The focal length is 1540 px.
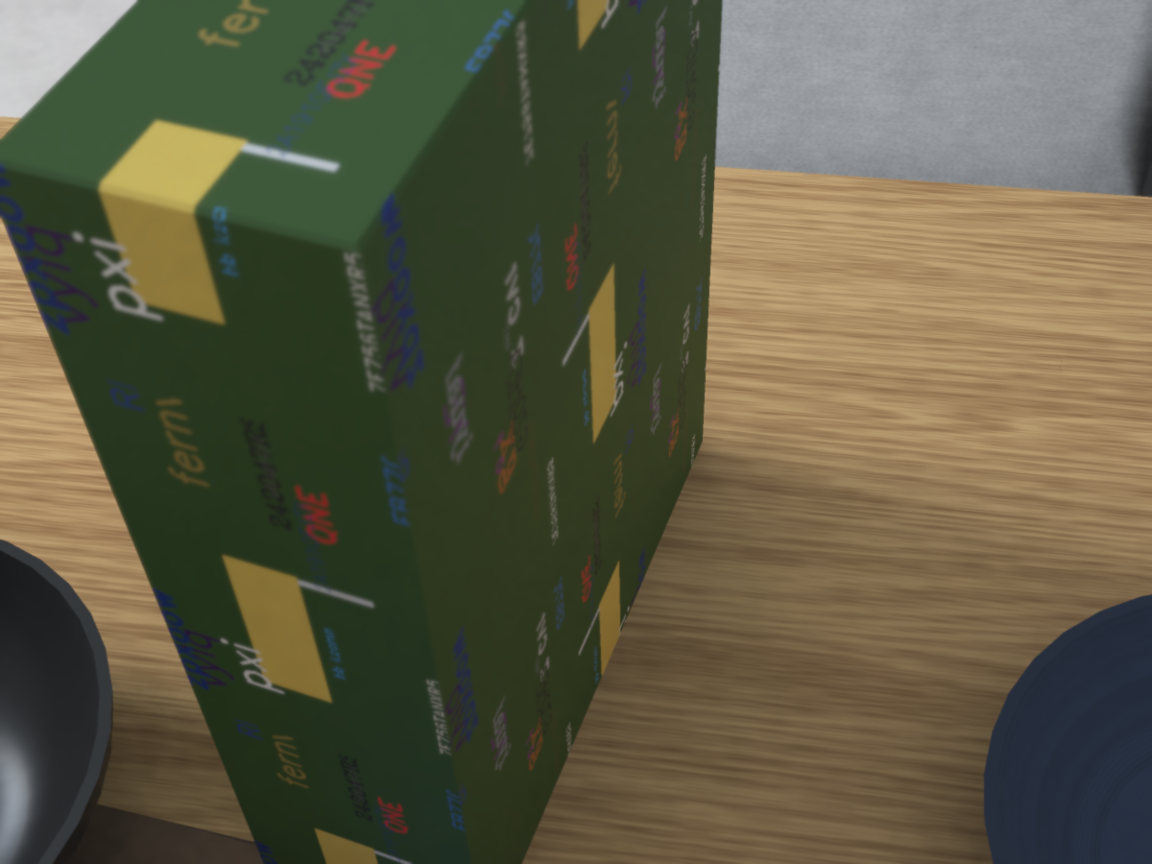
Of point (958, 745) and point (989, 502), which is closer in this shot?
point (958, 745)

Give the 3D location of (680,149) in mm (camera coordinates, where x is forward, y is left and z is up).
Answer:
(349, -24, 64)

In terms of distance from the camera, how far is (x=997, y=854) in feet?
1.132

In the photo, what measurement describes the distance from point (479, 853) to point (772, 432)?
0.597 ft

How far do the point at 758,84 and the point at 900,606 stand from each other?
138.1cm

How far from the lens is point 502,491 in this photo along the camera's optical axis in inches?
11.23

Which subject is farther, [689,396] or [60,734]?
[689,396]

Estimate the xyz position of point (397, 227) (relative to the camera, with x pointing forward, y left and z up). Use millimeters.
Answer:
(210, 24, 28)

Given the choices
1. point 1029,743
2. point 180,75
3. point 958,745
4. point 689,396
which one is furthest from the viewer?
point 689,396

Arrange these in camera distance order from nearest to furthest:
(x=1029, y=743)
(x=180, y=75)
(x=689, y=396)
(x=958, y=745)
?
1. (x=180, y=75)
2. (x=1029, y=743)
3. (x=958, y=745)
4. (x=689, y=396)

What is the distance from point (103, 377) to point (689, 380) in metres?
0.210

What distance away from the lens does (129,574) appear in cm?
44.2

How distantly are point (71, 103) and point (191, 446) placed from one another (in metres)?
0.058

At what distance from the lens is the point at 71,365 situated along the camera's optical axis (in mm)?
245

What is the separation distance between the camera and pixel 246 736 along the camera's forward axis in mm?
326

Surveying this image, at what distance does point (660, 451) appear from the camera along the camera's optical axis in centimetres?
41.1

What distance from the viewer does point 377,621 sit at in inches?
10.59

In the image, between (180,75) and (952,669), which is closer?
(180,75)

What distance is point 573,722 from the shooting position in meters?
0.393

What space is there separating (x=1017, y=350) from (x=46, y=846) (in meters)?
0.319

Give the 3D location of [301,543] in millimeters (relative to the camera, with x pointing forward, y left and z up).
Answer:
(259, 46, -19)

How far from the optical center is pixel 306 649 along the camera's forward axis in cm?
28.6

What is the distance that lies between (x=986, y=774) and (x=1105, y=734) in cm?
4.6
